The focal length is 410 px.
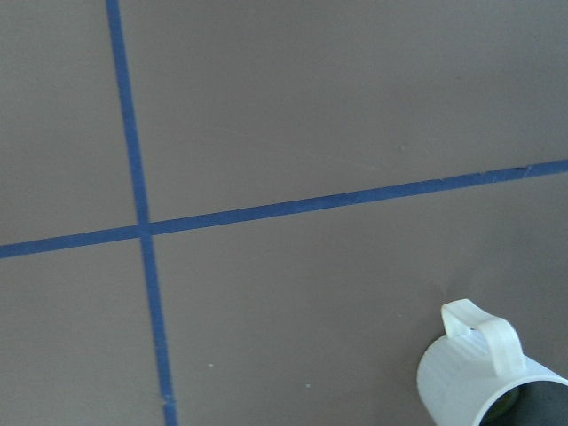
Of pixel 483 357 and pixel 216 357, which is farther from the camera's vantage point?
pixel 216 357

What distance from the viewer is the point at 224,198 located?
324 mm

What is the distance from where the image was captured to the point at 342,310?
328mm

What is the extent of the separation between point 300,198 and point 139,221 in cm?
12.7

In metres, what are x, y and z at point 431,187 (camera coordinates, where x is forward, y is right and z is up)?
(0.327, 0.116, 0.022)

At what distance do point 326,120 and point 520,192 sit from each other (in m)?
0.17

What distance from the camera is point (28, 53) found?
1.046 feet

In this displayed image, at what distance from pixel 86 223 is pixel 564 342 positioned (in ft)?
1.29

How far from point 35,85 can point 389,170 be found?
0.932ft

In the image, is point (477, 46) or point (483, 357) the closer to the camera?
point (483, 357)

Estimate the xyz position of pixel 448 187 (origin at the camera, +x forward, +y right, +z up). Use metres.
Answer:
(0.327, 0.130, 0.022)

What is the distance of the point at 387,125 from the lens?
324 millimetres

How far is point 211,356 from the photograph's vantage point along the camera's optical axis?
0.33m

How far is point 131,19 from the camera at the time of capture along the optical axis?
320 mm

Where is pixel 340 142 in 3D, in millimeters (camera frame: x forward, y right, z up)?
(324, 44, 57)

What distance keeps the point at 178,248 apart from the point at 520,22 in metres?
0.32

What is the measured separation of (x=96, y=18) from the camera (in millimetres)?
319

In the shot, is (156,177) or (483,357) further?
(156,177)

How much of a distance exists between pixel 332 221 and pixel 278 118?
91 millimetres

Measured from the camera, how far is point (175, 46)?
32.0cm

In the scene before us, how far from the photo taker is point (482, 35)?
324 millimetres
